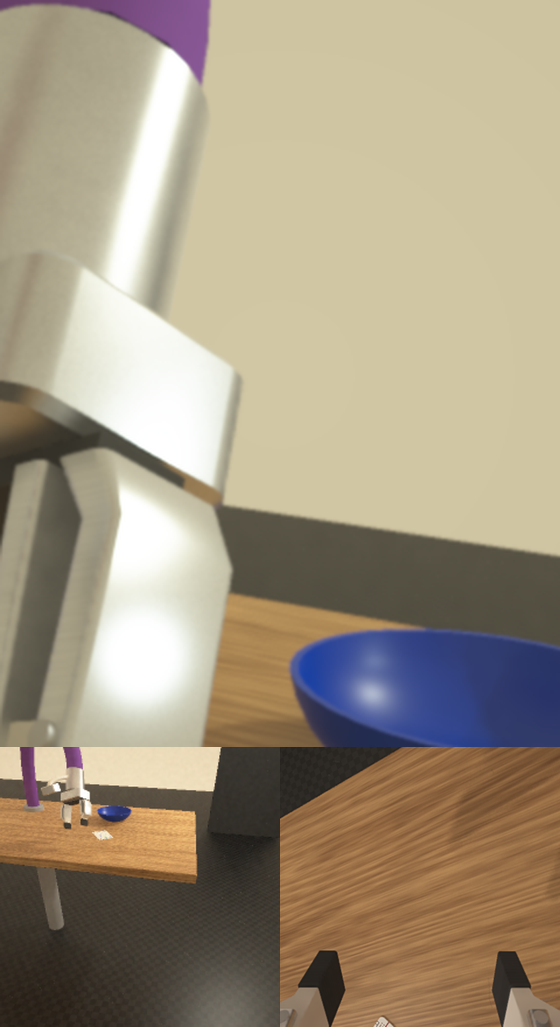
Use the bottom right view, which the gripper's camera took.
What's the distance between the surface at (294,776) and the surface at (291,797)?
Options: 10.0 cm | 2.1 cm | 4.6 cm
10.0 cm
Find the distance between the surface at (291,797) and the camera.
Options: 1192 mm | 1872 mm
1192 mm
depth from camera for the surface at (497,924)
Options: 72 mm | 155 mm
155 mm
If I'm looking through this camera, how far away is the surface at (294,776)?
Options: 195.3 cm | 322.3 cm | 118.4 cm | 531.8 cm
118.4 cm
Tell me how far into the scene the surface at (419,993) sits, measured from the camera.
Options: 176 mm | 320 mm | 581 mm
176 mm
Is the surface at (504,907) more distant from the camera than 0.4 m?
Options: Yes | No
No
